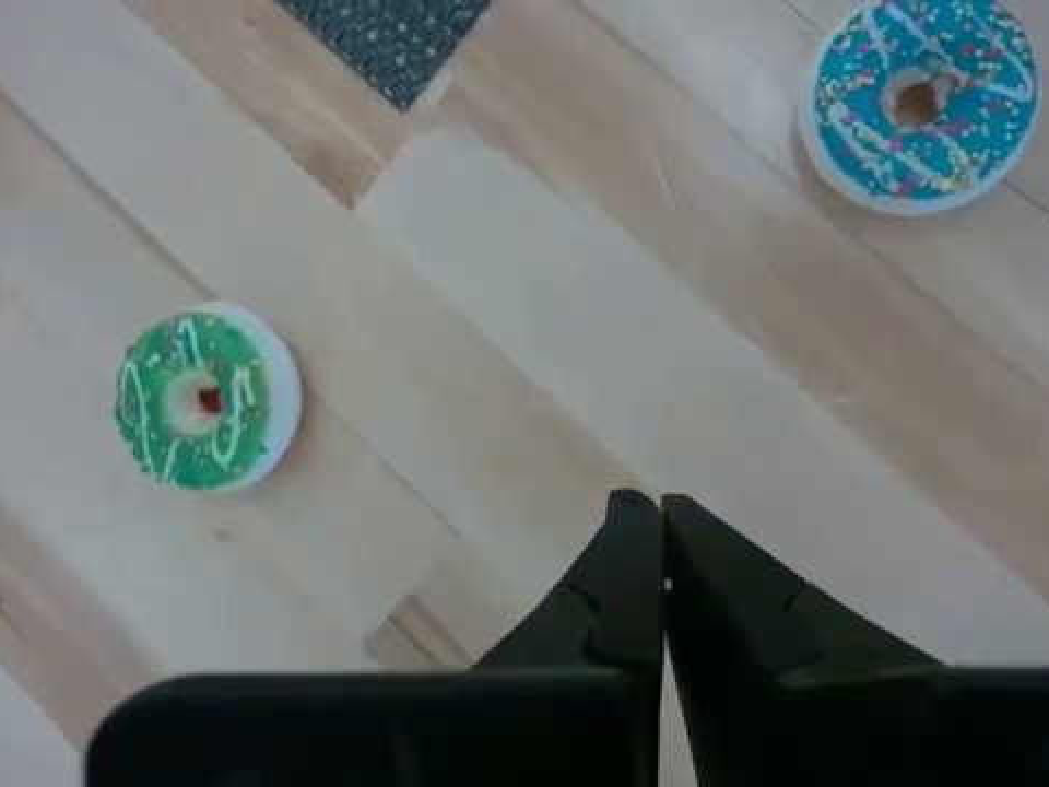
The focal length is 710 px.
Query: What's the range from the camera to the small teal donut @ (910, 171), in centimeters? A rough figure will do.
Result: 15 centimeters.
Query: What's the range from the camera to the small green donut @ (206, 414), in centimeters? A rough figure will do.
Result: 18 centimeters.
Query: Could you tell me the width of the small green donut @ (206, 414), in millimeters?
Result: 47 millimeters.
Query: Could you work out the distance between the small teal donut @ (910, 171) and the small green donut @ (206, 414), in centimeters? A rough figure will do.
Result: 18 centimeters.
